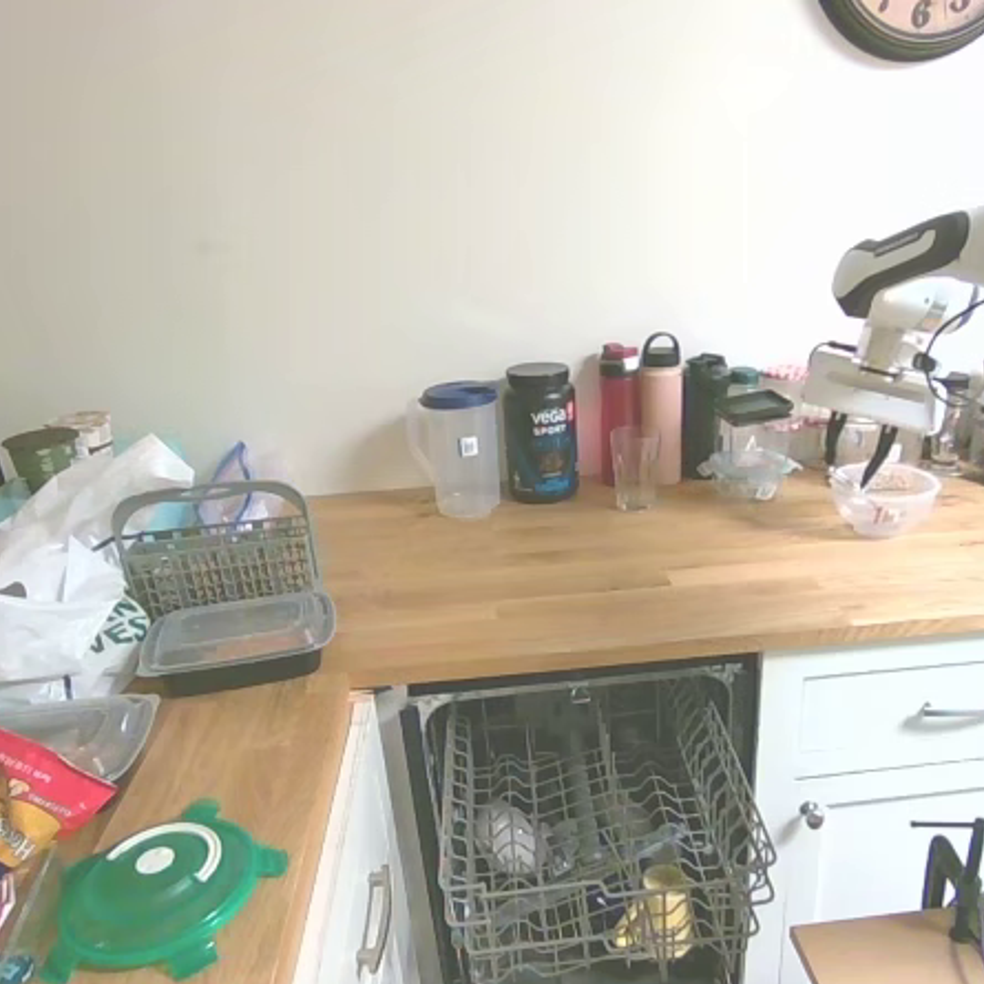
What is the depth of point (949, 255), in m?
0.949
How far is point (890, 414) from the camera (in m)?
1.237
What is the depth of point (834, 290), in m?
1.142
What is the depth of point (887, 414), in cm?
123.9
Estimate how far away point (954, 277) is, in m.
0.972
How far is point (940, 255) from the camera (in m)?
0.957
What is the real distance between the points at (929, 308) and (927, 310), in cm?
0.4
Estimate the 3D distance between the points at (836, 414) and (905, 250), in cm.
30.9
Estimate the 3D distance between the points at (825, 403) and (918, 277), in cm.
29.3
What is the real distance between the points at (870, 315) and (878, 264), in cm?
8.0
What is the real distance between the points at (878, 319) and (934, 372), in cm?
12.7
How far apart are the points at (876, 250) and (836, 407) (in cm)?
26.2
